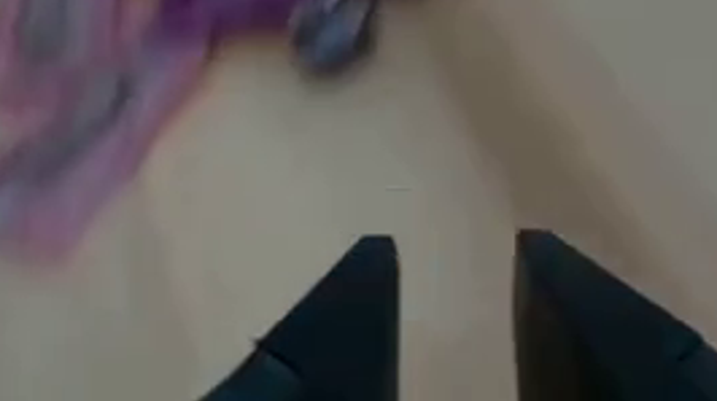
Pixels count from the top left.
If you measured straight from the point at column 432, row 111 to the point at column 553, row 222 with a ruler, what would you get?
A. 2.4 inches
B. 1.4 inches
A.

What is the depth value of the point at column 303, row 343?
A. 8.6 inches
B. 3.0 inches
C. 4.3 inches
D. 6.1 inches
B.

Can you estimate how far the point at column 49, row 235 is from the point at column 521, row 173?
A. 3.2 inches
B. 4.6 inches
C. 2.2 inches
D. 6.6 inches
D.

